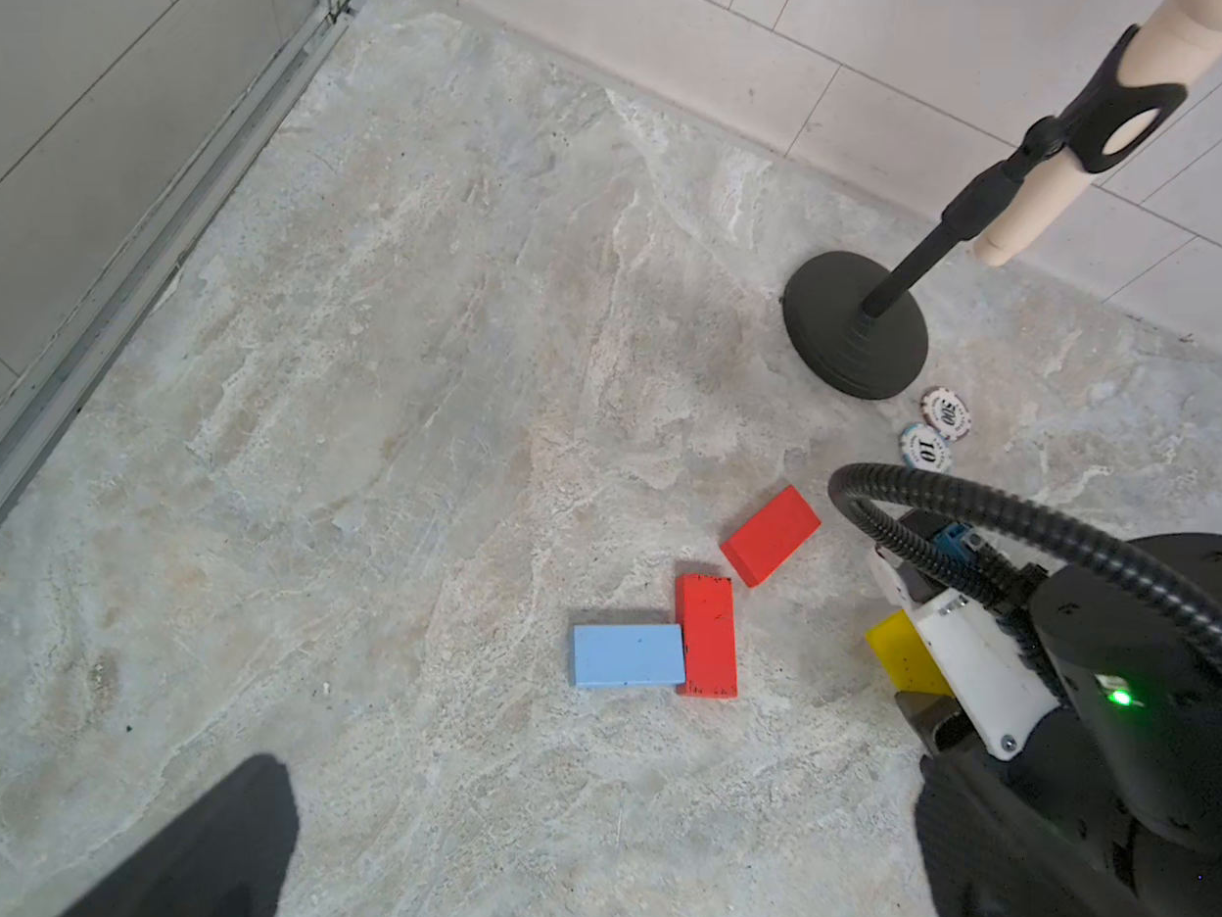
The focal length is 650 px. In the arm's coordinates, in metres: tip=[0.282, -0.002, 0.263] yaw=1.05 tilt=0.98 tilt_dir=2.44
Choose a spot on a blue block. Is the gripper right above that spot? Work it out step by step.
Blue block: at (632, 653)
Spot straight below the gripper: (467, 771)
Gap right in the image: about 0.076 m
Gap up in the image: about 0.050 m
Image right, in the arm's axes = (cos(yaw), sin(yaw)) = (cos(1.05), sin(1.05)) = (0.498, 0.867)
Image up, in the arm's axes = (-sin(yaw), cos(yaw)) = (-0.867, 0.498)
Move = gap right * image right + gap up * image up = 0.076 * (0.498, 0.867) + 0.050 * (-0.867, 0.498) = (-0.006, 0.091) m
Goal = tip + move = (0.282, -0.002) + (-0.006, 0.091) = (0.276, 0.089) m
Distance to move = sqrt((-0.006)^2 + 0.091^2) = 0.091 m
Lined up (within 0.02 m)? 0.091 >= 0.02, so no
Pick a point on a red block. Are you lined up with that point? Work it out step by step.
Red block: at (782, 523)
Spot straight below the gripper: (467, 771)
Gap right in the image: about 0.170 m
Gap up in the image: about 0.121 m
Image right, in the arm's axes = (cos(yaw), sin(yaw)) = (cos(1.05), sin(1.05)) = (0.498, 0.867)
Image up, in the arm's axes = (-sin(yaw), cos(yaw)) = (-0.867, 0.498)
Move = gap right * image right + gap up * image up = 0.170 * (0.498, 0.867) + 0.121 * (-0.867, 0.498) = (-0.020, 0.208) m
Goal = tip + move = (0.282, -0.002) + (-0.020, 0.208) = (0.262, 0.206) m
Distance to move = sqrt((-0.020)^2 + 0.208^2) = 0.209 m
Lined up (within 0.02 m)? 0.209 >= 0.02, so no
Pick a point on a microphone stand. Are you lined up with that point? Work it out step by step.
Microphone stand: at (854, 314)
Spot straight below the gripper: (467, 771)
Gap right in the image: about 0.244 m
Gap up in the image: about 0.269 m
Image right, in the arm's axes = (cos(yaw), sin(yaw)) = (cos(1.05), sin(1.05)) = (0.498, 0.867)
Image up, in the arm's axes = (-sin(yaw), cos(yaw)) = (-0.867, 0.498)
Move = gap right * image right + gap up * image up = 0.244 * (0.498, 0.867) + 0.269 * (-0.867, 0.498) = (-0.112, 0.346) m
Goal = tip + move = (0.282, -0.002) + (-0.112, 0.346) = (0.170, 0.344) m
Distance to move = sqrt((-0.112)^2 + 0.346^2) = 0.364 m
Lined up (within 0.02 m)? 0.364 >= 0.02, so no
